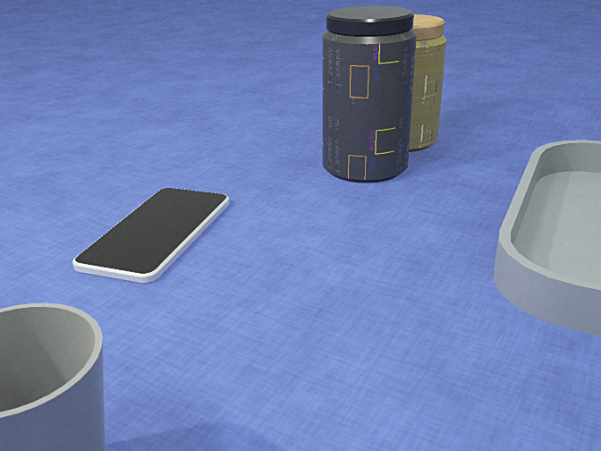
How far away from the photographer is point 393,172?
61.6cm

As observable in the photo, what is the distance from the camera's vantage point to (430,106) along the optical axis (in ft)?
2.201

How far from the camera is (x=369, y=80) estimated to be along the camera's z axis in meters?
0.568

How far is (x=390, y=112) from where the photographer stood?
585 millimetres

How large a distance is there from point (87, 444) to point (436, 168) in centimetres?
47.5

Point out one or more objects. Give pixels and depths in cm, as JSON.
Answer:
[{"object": "jar", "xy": [368, 92], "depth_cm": 57.3}, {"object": "phone", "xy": [152, 235], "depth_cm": 51.0}]

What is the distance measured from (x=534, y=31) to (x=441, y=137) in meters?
0.675

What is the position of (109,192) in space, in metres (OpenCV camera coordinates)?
(-0.187, -0.032, 0.610)

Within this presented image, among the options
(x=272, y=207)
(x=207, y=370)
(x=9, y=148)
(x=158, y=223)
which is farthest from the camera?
(x=9, y=148)

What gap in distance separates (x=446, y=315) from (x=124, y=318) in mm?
215

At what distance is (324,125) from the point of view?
62.0cm

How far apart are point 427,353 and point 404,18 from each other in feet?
1.017

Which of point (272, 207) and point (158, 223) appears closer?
point (158, 223)

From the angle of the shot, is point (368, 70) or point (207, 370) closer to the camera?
point (207, 370)

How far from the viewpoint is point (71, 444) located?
9.82 inches

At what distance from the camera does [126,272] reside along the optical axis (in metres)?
0.460

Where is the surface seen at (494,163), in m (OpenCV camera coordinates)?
(0.197, -0.063, 0.659)

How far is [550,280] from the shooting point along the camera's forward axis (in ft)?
1.321
